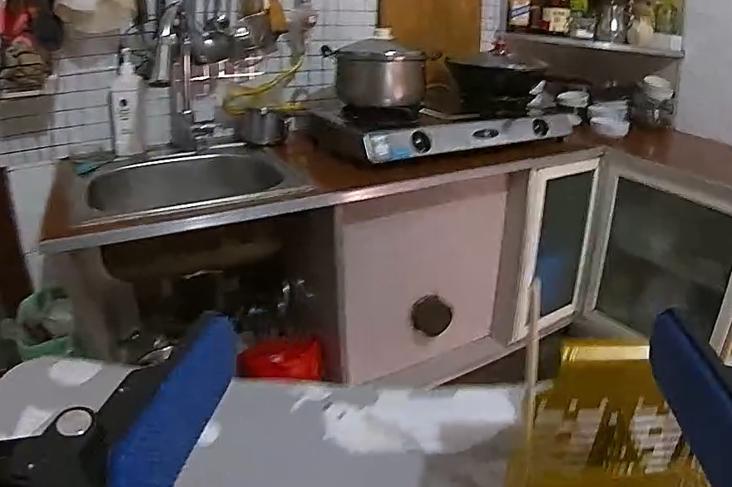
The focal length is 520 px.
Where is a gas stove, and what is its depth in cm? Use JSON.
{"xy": [344, 134], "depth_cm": 122.5}
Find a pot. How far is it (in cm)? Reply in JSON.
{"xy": [381, 73], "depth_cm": 125.2}
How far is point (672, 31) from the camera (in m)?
1.815
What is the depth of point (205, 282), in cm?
120.7
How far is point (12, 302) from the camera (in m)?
1.097
